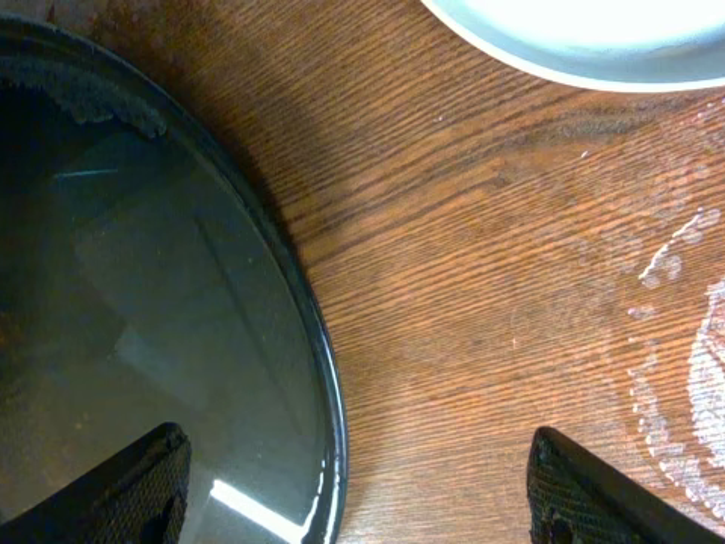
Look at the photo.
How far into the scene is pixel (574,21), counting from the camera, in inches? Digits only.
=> 6.2
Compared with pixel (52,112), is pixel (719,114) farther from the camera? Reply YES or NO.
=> NO.
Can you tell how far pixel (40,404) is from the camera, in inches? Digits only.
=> 11.4
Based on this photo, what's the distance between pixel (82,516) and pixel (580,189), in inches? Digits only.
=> 6.7
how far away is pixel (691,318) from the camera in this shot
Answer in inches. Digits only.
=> 6.7
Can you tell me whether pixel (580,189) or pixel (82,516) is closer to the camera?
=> pixel (82,516)
